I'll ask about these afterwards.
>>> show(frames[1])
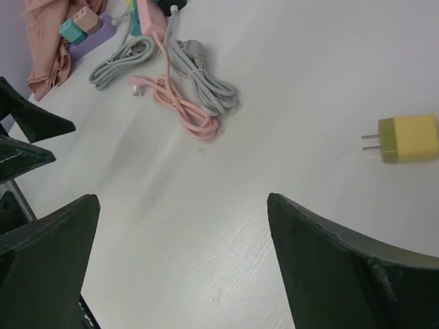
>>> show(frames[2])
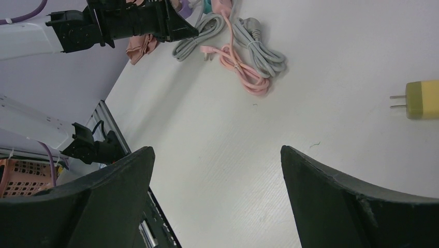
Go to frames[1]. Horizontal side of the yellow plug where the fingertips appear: left
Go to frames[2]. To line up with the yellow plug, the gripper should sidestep right.
